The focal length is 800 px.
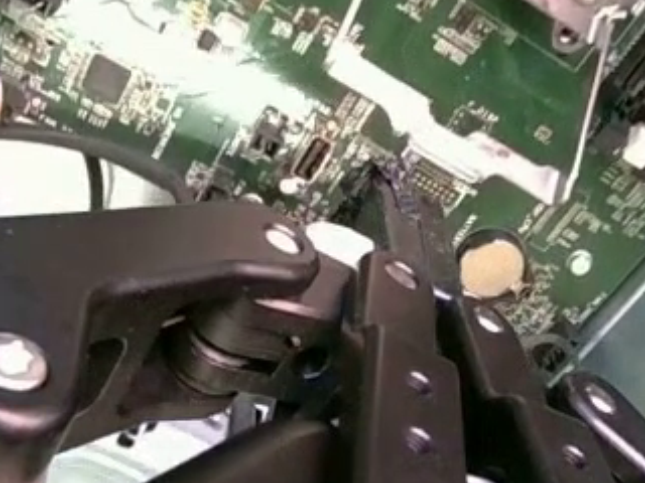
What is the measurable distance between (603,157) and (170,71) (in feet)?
0.408

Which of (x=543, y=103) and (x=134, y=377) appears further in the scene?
(x=543, y=103)

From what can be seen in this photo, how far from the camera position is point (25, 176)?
25.1 centimetres

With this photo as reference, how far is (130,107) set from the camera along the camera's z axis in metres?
0.226

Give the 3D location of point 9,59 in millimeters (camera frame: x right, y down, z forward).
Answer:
(-85, -49, 221)

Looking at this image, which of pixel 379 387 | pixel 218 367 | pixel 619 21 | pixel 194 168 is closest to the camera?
pixel 379 387

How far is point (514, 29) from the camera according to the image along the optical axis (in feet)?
0.699

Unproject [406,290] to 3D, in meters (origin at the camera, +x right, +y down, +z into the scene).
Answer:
(0.013, 0.008, 0.126)

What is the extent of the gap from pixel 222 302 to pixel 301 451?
3.1 centimetres

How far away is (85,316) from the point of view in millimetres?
84

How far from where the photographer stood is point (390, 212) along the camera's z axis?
15.4 centimetres

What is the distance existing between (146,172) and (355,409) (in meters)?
0.147

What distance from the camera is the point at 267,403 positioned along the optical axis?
4.72 inches

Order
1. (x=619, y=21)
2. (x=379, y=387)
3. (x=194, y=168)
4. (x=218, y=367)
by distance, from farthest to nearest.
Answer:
(x=194, y=168) > (x=619, y=21) > (x=218, y=367) > (x=379, y=387)

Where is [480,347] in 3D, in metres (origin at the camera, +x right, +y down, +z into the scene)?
(0.025, 0.017, 0.123)

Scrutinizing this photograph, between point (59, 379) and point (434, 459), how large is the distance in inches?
1.54

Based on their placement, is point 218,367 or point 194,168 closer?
point 218,367

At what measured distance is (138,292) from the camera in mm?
94

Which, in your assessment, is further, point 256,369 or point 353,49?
point 353,49

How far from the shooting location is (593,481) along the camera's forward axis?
9.4 centimetres

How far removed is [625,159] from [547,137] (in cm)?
2.4

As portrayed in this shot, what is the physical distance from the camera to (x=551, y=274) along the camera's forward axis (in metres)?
0.247

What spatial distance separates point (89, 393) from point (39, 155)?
16.8 cm
